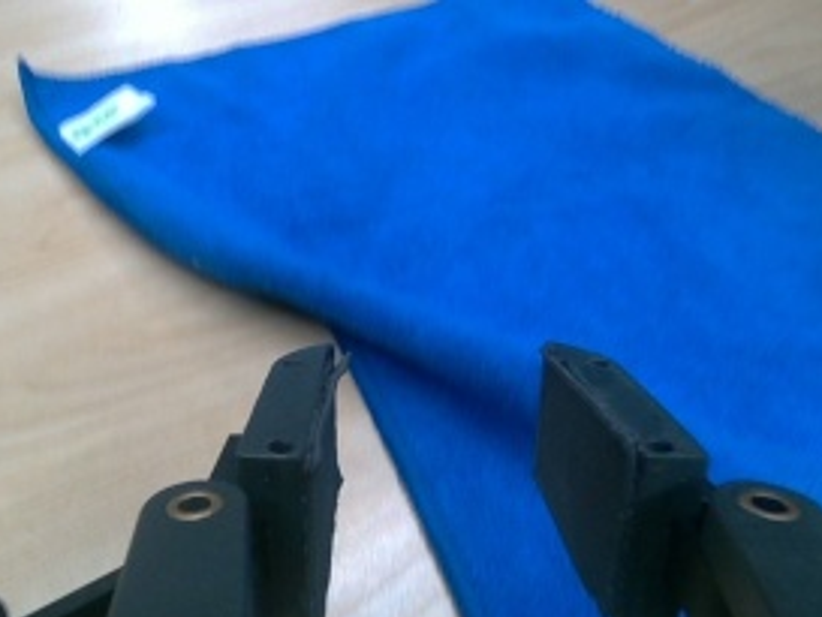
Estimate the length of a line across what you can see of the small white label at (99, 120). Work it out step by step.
True size ≈ 3.5 cm
Edge pixels: (67, 141), (144, 93)
Size in the image = √((144 - 67)² + (141 - 93)²) = 91 px
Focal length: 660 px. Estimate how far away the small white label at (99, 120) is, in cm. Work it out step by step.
Depth = focal length · true size / size in the image = 660 · 3.5 / 91 = 25.4 cm
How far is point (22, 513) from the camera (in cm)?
16.0
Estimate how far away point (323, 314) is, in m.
0.20
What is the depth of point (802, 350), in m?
0.22
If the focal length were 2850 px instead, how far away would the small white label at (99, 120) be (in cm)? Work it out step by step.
Depth = focal length · true size / size in the image = 2850 · 3.5 / 91 = 109.6 cm
